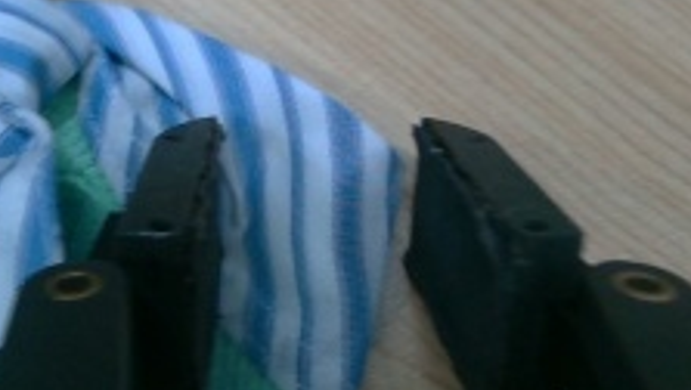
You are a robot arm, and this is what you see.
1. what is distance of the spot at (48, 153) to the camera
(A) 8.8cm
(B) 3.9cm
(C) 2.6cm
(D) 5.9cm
A
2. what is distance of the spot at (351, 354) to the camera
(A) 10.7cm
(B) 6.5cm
A
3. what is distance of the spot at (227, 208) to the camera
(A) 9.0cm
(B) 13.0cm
A
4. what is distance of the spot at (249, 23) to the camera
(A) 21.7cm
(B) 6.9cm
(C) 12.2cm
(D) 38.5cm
C
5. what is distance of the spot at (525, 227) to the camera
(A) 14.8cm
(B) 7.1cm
B
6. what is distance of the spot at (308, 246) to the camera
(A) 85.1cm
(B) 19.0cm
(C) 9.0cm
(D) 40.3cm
C
